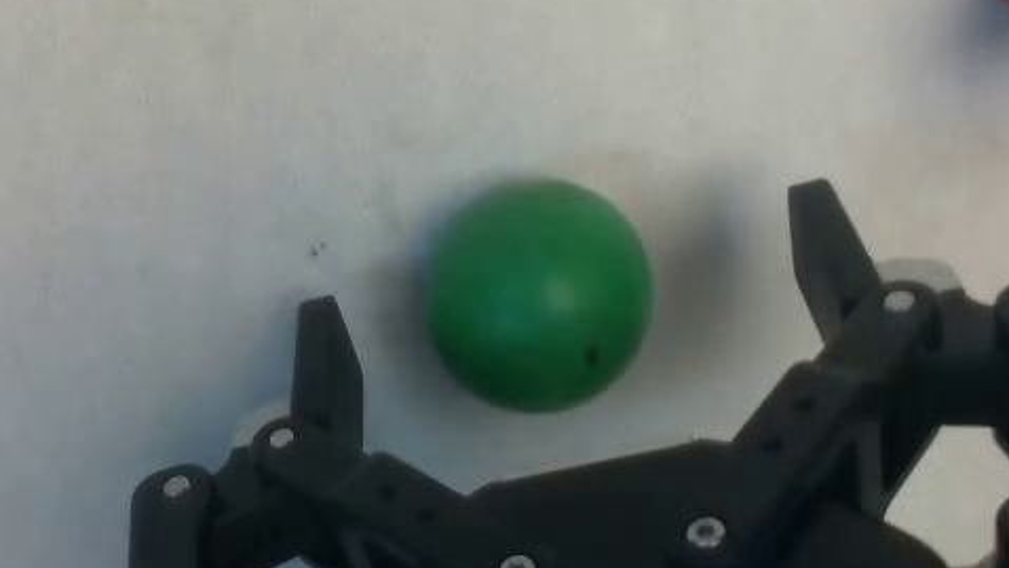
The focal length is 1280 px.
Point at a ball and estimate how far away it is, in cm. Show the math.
Location: (537, 292)
Endpoints: (423, 295), (653, 295)
Size in pixels = 653 - 423 = 230 px
True size ≈ 4.2 cm
Distance = focal length · true size / size in pixels = 1280 · 4.2 / 230 = 23.4 cm
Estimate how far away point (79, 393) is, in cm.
26.6
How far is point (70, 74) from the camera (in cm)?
22.7
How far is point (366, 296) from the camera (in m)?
0.26
